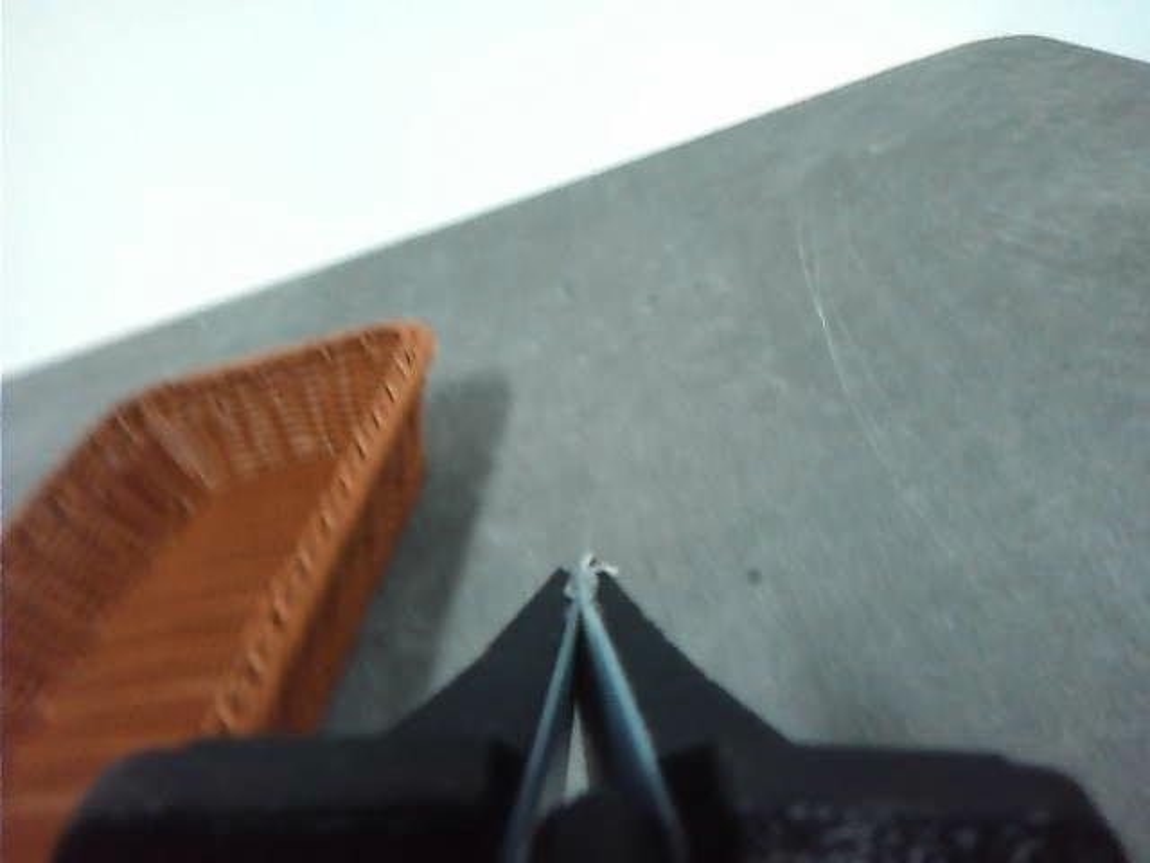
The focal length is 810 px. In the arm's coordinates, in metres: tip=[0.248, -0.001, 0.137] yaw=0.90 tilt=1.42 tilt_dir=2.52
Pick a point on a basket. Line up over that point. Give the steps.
Basket: at (216, 522)
Where the gripper would land: below the image
Offset right in the image ≈ -0.229 m
Offset up in the image ≈ 0.232 m
Image right, in the arm's axes = (cos(yaw), sin(yaw)) = (cos(0.90), sin(0.90)) = (0.622, 0.783)
Image up, in the arm's axes = (-sin(yaw), cos(yaw)) = (-0.783, 0.622)
Move = offset right * image right + offset up * image up = -0.229 * (0.622, 0.783) + 0.232 * (-0.783, 0.622) = (-0.324, -0.035) m
Target = tip + move = (0.248, -0.001) + (-0.324, -0.035) = (-0.076, -0.036) m
Length of the move = sqrt((-0.324)^2 + (-0.035)^2) = 0.326 m
Lined up to begin with (within 0.02 m)? 0.326 >= 0.02, so no
